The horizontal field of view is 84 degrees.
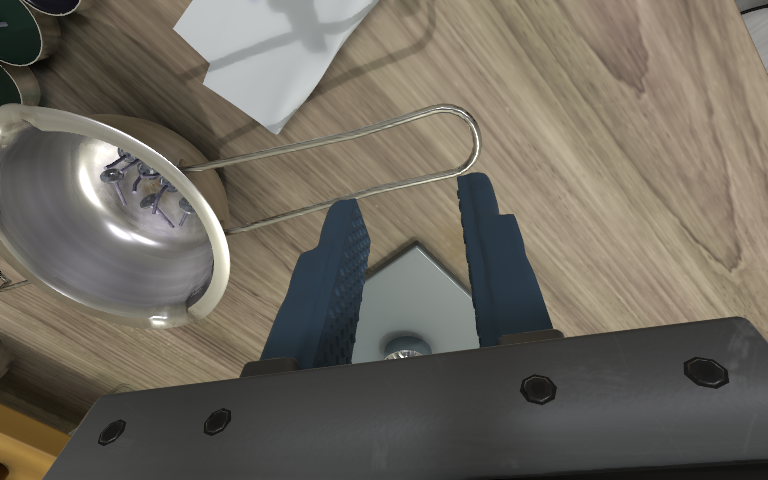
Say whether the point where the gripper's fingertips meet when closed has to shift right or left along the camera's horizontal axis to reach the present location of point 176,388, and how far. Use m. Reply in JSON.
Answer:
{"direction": "left", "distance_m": 0.048}

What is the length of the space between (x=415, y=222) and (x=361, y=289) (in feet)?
0.46

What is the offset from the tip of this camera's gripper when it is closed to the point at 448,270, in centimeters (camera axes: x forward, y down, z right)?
(13.7, 3.1, 3.4)

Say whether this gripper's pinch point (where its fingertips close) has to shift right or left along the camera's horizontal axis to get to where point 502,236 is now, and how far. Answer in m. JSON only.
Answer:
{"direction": "right", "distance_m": 0.021}

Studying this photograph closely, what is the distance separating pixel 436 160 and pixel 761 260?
0.22m

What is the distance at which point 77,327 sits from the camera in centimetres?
35.9

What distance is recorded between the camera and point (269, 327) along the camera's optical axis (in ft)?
1.12

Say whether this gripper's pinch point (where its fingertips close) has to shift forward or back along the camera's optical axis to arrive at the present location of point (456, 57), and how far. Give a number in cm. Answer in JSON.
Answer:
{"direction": "forward", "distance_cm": 6.1}

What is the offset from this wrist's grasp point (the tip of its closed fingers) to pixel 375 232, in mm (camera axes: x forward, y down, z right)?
(127, 6, -15)

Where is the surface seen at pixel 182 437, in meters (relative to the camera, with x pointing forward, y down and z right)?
(0.069, 0.032, -0.033)

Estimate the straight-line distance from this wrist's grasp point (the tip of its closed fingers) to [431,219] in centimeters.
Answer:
12.0

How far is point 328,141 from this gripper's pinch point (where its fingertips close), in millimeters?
51

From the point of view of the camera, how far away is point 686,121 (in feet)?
0.74

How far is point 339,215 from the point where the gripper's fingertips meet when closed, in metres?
0.03

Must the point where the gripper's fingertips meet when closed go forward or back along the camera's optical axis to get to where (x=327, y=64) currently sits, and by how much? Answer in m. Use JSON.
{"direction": "forward", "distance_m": 0.061}

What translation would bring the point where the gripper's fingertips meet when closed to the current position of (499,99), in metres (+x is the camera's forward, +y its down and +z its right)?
(0.072, -0.064, 0.051)

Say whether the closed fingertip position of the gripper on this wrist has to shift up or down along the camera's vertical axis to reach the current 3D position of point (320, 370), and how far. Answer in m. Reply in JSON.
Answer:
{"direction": "down", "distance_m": 0.033}

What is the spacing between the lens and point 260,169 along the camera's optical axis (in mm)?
260

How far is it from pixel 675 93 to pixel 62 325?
0.47 metres

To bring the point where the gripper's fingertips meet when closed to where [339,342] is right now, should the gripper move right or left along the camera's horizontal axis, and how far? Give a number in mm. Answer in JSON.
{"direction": "left", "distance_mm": 21}
